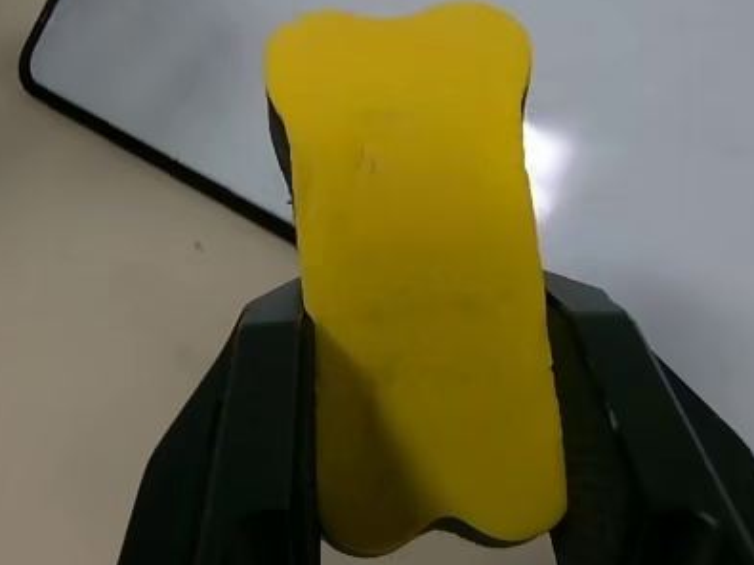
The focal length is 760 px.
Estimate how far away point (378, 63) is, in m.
0.092
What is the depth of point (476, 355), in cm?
7.8
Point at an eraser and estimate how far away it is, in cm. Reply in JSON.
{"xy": [415, 273], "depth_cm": 8.2}
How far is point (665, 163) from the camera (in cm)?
16.5
